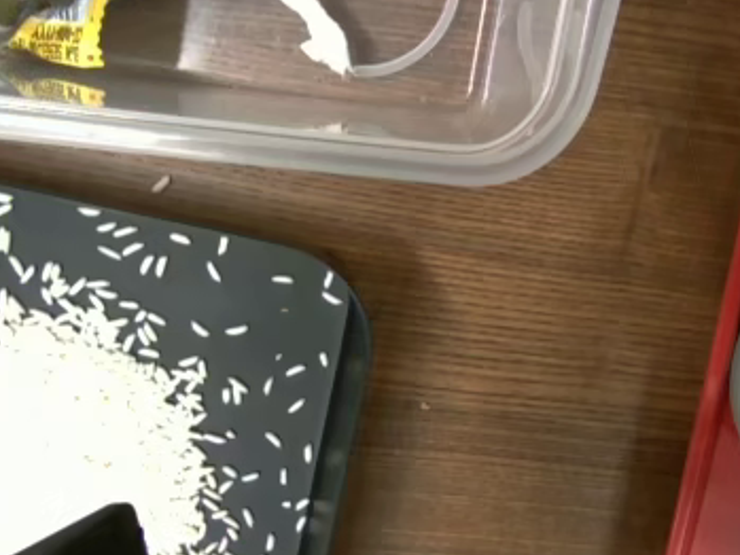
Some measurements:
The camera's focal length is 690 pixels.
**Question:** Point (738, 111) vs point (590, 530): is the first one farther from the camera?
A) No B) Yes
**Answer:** A

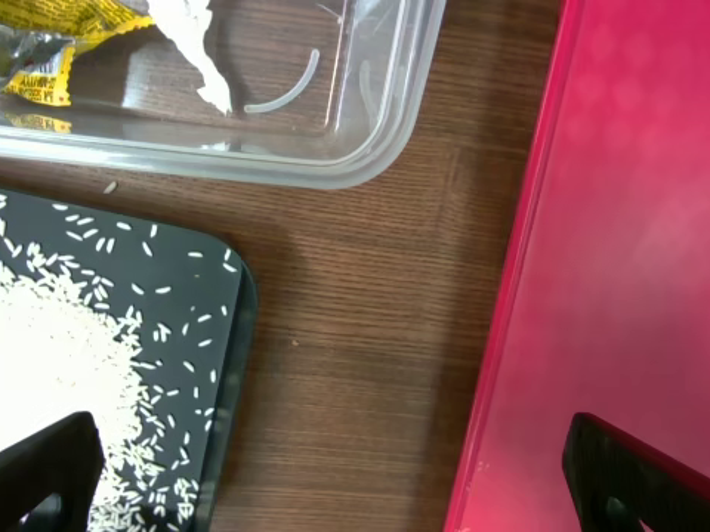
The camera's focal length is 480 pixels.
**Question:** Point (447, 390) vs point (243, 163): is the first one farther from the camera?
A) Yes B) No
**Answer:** A

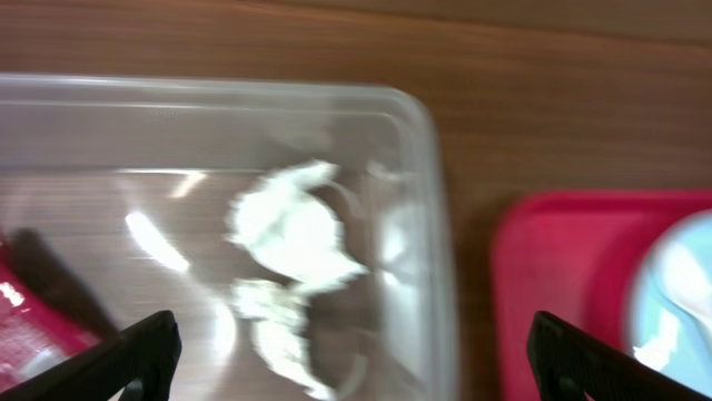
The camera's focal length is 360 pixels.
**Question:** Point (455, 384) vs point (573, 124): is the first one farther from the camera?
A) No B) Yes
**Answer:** A

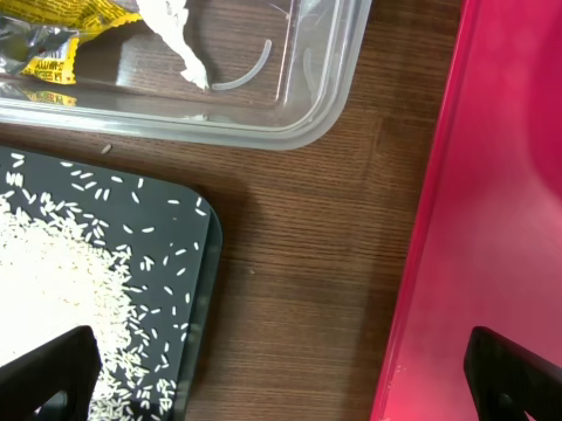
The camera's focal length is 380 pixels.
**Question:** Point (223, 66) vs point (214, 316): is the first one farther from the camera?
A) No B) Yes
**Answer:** A

